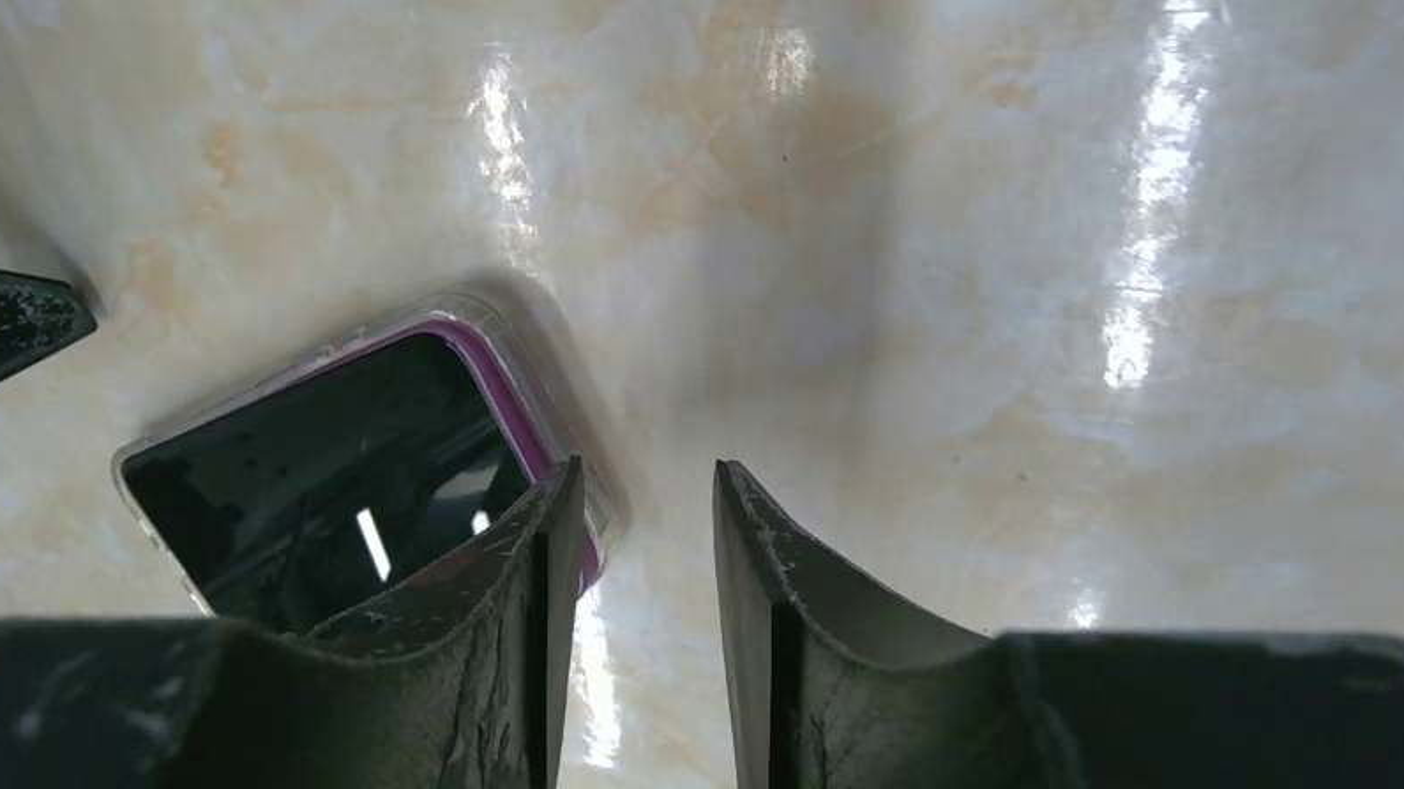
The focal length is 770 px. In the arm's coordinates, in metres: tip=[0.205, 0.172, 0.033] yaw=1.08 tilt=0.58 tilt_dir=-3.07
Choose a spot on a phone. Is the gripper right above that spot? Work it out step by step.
Phone: at (306, 489)
Spot straight below the gripper: (681, 429)
Offset right in the picture: about -0.097 m
Offset up in the picture: about -0.028 m
Picture right, in the arm's axes = (cos(yaw), sin(yaw)) = (cos(1.08), sin(1.08)) = (0.471, 0.882)
Picture up, in the arm's axes = (-sin(yaw), cos(yaw)) = (-0.882, 0.471)
Move = offset right * picture right + offset up * picture up = -0.097 * (0.471, 0.882) + (-0.028) * (-0.882, 0.471) = (-0.021, -0.099) m
New position = tip + move = (0.205, 0.172) + (-0.021, -0.099) = (0.184, 0.073) m
Length of the move = sqrt((-0.021)^2 + (-0.099)^2) = 0.101 m
Lined up (within 0.02 m)? 0.101 >= 0.02, so no
